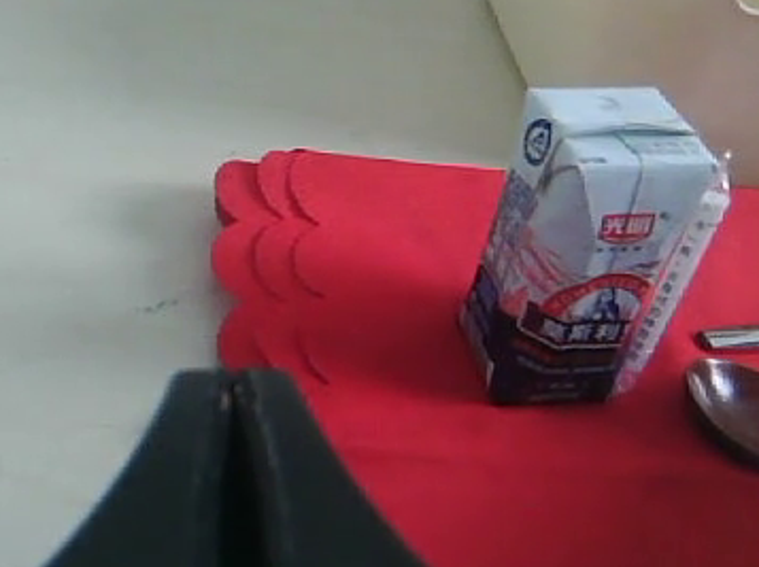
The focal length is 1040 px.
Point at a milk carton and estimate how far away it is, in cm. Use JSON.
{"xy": [613, 202], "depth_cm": 29.6}
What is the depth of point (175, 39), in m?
0.56
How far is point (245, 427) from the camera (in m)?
0.10
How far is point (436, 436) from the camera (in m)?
0.34
